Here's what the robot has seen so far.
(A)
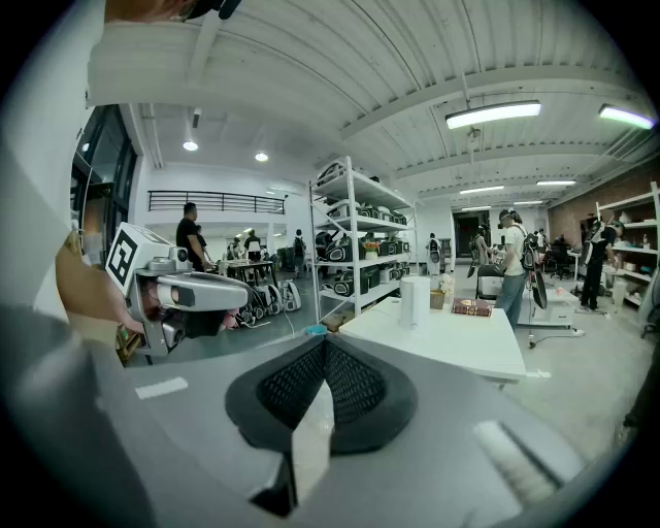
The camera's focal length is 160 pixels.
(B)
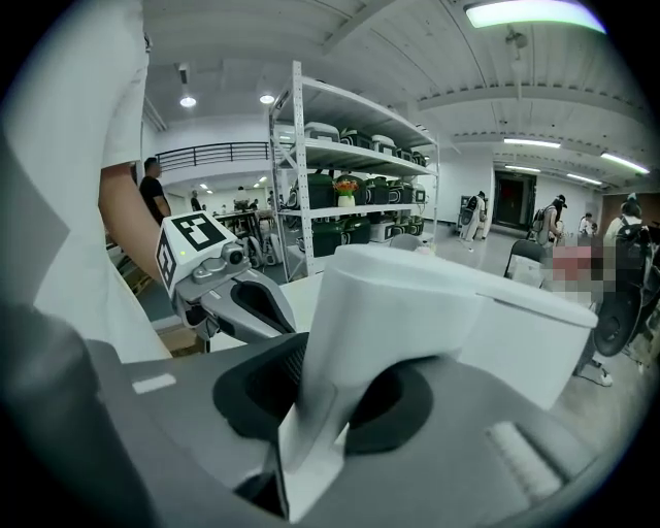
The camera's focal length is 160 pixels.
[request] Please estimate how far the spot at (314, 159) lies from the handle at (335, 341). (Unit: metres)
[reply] About 1.40 meters, straight-line.
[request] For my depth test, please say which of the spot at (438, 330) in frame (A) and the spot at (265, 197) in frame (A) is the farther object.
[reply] The spot at (265, 197) in frame (A) is more distant.
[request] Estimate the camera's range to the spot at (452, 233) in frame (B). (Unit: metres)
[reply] Approximately 4.31 meters.
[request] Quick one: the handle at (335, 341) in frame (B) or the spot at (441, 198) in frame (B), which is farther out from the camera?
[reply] It would be the spot at (441, 198) in frame (B).
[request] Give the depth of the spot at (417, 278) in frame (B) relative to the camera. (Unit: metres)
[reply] The spot at (417, 278) in frame (B) sits about 0.06 meters away.
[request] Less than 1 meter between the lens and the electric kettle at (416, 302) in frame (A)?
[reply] Yes
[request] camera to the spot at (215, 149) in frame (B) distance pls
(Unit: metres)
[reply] 4.59 meters from the camera.
